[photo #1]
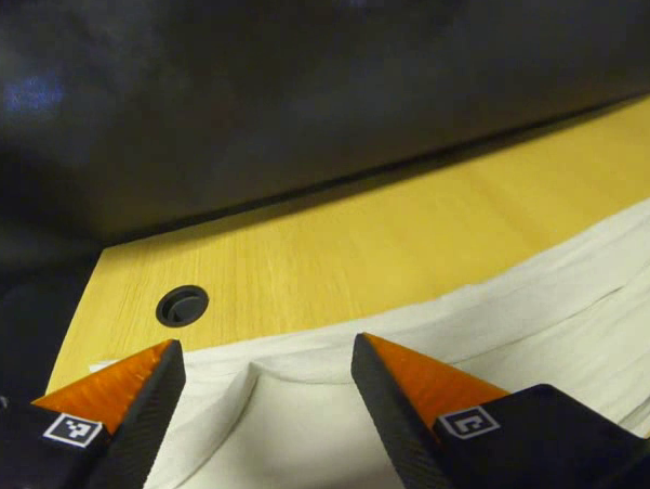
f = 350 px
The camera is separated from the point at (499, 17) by 24.1 cm.
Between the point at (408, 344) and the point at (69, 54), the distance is 33.5 cm.
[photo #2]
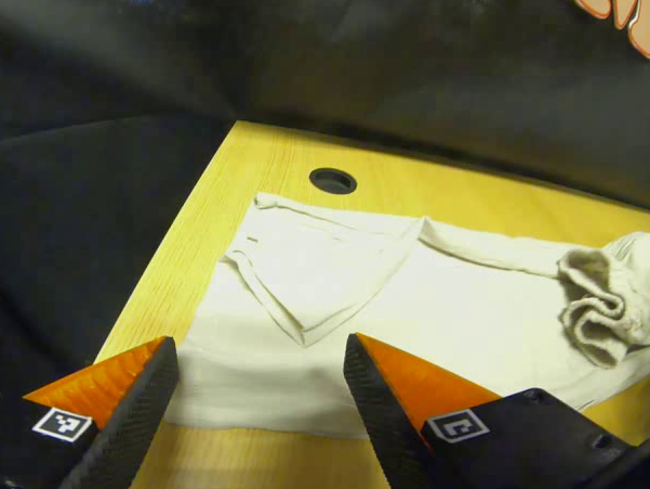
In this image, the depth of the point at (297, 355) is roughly 20.0 cm.
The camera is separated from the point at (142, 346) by 13.4 cm.
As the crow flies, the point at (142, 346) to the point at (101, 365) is 2.6 cm.
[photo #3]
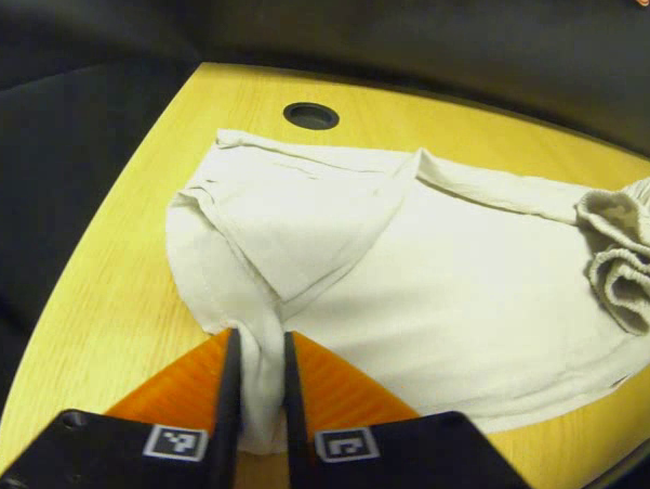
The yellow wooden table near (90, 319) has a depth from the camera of 13.7 cm.
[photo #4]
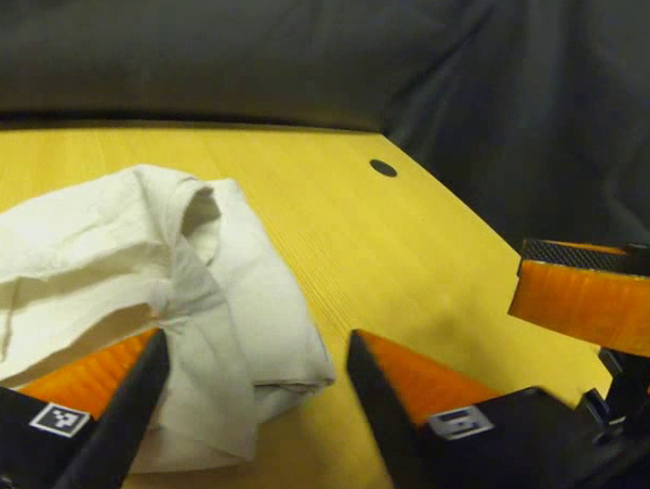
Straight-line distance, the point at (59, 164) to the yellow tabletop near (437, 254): 46.7 cm.
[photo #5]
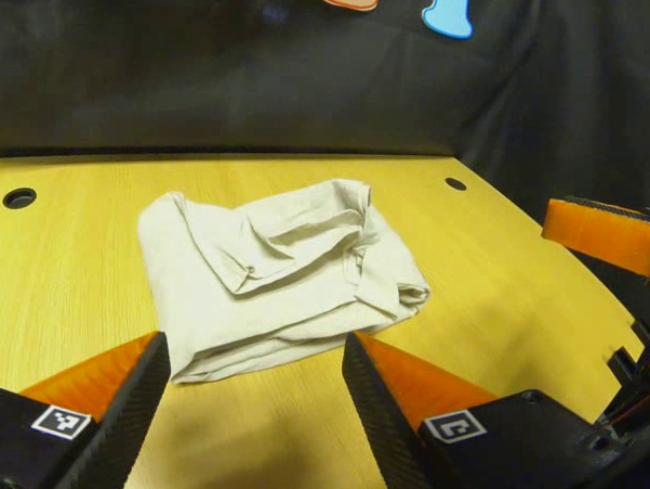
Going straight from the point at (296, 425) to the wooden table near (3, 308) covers 29.6 cm.
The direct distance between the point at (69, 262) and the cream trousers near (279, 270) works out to 23.0 cm.
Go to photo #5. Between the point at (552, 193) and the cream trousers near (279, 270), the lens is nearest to the cream trousers near (279, 270).
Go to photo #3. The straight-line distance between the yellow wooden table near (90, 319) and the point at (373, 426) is 13.9 cm.
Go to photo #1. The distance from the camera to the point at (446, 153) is 36.8 cm.
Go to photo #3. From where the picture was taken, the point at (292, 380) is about 10.4 cm away.
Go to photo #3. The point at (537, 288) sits 19.3 cm from the camera.
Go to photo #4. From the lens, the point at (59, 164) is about 27.0 cm away.
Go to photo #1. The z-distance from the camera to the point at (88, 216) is 28.9 cm.
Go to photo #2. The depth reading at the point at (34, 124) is 26.5 cm.
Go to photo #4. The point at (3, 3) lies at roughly 12.5 cm from the camera.
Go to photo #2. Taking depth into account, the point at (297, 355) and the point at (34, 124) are 38.5 cm apart.
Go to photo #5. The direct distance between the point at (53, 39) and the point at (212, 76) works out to 22.3 cm.
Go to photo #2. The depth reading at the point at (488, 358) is 22.9 cm.
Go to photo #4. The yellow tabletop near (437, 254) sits 44.4 cm from the camera.
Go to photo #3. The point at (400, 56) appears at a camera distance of 33.5 cm.
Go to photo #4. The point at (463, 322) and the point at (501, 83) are 48.2 cm apart.
